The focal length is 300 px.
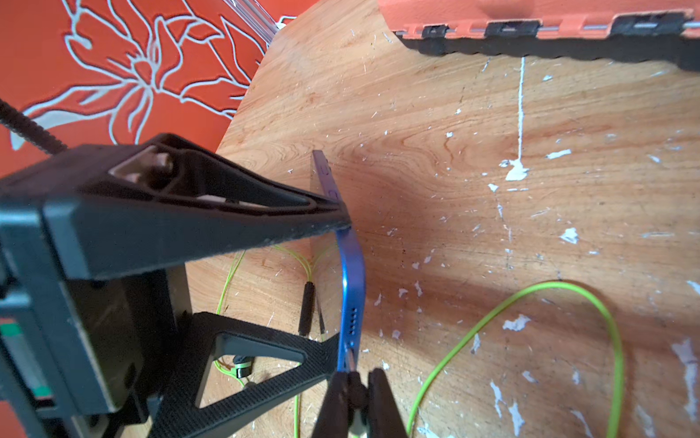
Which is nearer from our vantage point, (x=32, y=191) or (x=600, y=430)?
(x=32, y=191)

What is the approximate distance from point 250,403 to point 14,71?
0.60 metres

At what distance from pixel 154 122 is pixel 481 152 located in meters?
0.59

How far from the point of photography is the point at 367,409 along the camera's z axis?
8.6 cm

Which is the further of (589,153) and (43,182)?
(589,153)

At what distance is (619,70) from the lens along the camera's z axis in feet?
0.48

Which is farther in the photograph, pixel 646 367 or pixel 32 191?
pixel 646 367

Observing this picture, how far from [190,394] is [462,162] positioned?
0.18 m

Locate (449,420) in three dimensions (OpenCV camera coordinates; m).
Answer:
(0.046, 0.086, 0.136)

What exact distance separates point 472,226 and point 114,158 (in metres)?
0.16

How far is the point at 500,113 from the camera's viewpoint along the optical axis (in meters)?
0.18

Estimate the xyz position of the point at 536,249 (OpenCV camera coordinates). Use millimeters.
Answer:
(90, 14, 139)

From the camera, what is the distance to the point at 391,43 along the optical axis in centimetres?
31.1

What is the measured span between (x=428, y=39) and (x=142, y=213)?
0.23m

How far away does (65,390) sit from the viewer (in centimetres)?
9.3

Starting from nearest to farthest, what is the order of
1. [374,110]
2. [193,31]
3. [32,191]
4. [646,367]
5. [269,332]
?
[32,191], [646,367], [269,332], [374,110], [193,31]

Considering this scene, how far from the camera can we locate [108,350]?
0.10 metres

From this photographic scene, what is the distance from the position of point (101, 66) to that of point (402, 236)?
1.952ft

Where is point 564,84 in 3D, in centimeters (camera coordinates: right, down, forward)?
(12.2, -7.1, 16.3)

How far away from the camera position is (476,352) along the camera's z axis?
139 millimetres

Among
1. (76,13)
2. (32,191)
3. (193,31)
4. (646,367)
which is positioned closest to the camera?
(32,191)

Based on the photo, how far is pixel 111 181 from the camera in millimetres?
89

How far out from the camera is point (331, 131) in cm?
32.1
